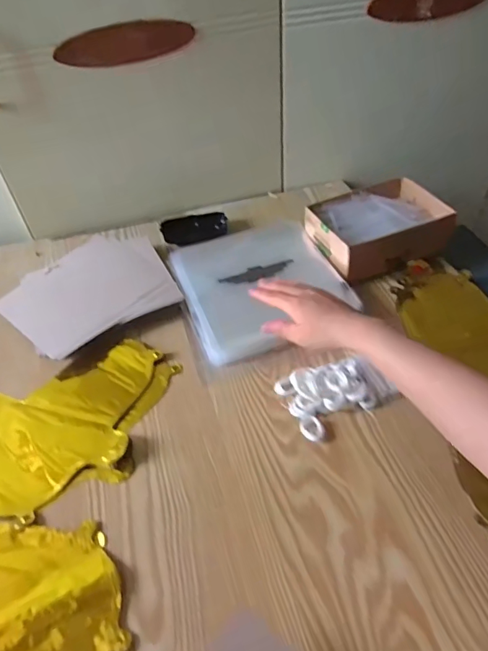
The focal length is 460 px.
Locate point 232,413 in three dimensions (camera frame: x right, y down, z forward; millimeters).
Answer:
(-13, 104, 539)

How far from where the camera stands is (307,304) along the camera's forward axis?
0.492m

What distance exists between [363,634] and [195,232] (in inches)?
23.51

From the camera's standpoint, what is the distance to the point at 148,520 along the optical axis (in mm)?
459

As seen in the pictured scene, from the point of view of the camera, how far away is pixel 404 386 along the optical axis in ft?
1.338

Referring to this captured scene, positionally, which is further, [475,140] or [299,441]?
[475,140]

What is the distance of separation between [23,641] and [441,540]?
1.255 feet

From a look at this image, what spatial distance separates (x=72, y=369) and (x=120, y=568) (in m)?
0.261

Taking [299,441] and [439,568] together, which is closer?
[439,568]

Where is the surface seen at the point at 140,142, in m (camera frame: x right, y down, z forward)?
(-0.165, -0.291, 0.730)

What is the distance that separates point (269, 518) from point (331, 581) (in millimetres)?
79

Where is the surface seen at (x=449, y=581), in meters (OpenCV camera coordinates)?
(0.183, 0.229, 0.409)

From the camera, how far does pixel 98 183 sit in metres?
0.739

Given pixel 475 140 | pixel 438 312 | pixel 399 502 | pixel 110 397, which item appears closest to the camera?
pixel 399 502

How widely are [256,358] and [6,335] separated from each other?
14.01 inches

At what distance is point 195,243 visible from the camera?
747 mm

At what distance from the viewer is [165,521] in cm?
45.6

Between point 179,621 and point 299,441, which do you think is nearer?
point 179,621

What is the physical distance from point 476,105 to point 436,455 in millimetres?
804

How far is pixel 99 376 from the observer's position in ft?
1.910

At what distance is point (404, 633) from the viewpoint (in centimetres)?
38.2

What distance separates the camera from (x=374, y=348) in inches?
16.89

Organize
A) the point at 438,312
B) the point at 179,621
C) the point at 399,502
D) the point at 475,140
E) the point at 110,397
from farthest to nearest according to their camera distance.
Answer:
1. the point at 475,140
2. the point at 438,312
3. the point at 110,397
4. the point at 399,502
5. the point at 179,621
